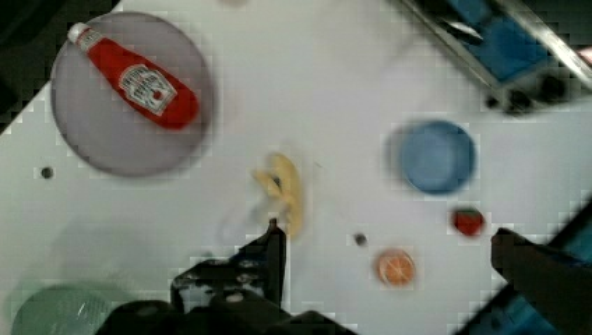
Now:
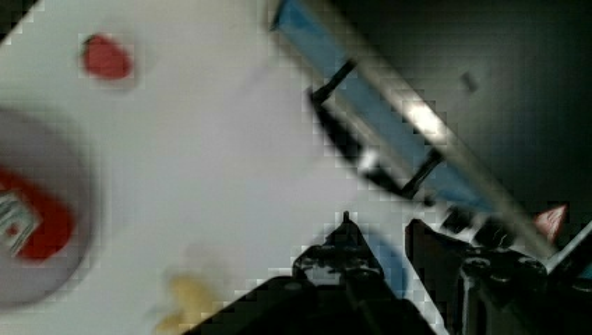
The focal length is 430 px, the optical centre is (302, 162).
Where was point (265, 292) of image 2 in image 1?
on the gripper
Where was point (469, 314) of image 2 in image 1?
on the gripper
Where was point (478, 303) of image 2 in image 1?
on the gripper
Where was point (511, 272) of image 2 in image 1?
on the gripper
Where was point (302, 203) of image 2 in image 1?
hidden
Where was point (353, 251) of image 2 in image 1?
on the gripper
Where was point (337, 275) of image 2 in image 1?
on the gripper
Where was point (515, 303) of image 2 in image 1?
on the gripper
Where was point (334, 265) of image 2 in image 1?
on the gripper
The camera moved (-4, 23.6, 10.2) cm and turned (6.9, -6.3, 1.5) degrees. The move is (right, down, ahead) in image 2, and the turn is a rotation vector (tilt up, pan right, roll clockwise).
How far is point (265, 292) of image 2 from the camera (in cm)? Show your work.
Match in image 1: it moves with the camera, so can't triangulate
Depth by eye: about 10.5 cm
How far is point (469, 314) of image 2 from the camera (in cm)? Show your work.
Match in image 1: it moves with the camera, so can't triangulate
Depth by eye: about 12.5 cm
